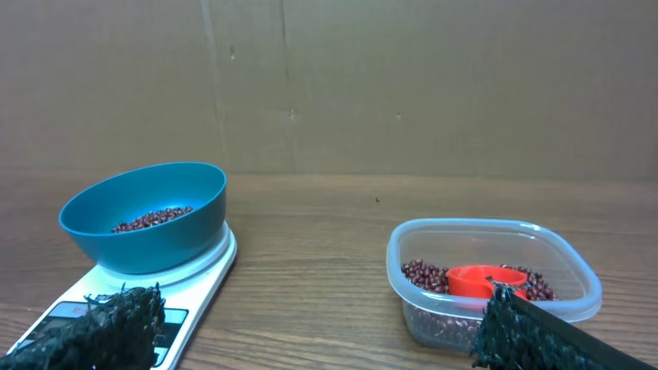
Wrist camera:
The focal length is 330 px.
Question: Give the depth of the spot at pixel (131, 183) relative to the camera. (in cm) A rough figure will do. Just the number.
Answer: 42

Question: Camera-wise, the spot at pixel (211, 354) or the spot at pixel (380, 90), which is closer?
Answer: spot at pixel (211, 354)

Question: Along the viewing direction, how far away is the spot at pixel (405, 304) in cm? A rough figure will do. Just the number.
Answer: 28

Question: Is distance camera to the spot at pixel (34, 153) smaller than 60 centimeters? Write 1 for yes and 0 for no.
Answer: 0

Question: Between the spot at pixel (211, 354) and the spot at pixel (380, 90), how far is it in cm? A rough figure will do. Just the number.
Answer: 45

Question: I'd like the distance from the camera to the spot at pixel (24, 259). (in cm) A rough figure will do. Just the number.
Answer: 44

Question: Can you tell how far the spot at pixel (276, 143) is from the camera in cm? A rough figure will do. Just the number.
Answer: 63

